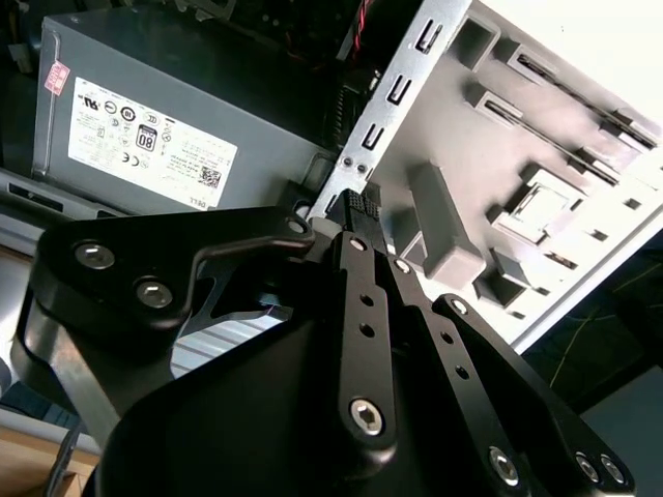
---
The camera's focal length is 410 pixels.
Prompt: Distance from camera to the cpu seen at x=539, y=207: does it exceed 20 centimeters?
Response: yep

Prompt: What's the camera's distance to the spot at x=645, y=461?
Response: 150.8 centimeters

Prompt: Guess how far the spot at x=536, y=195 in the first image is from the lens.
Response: 35.8 centimeters

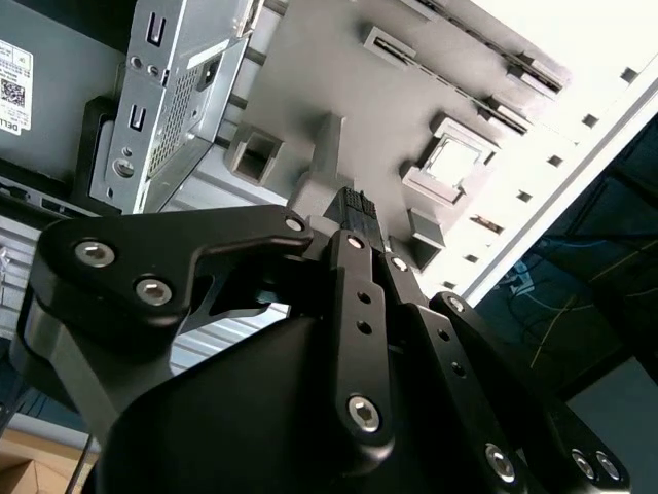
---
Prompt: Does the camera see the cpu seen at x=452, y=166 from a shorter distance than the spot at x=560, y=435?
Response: nope

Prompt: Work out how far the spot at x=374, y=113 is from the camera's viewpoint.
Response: 33.5 centimeters

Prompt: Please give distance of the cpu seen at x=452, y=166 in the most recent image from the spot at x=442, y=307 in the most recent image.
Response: 25.0 centimeters

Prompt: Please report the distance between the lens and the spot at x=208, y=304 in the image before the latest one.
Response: 9.8 centimeters

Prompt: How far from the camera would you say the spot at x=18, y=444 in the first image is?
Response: 72.0 centimeters

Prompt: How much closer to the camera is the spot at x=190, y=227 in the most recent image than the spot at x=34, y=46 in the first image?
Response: 22.1 centimeters

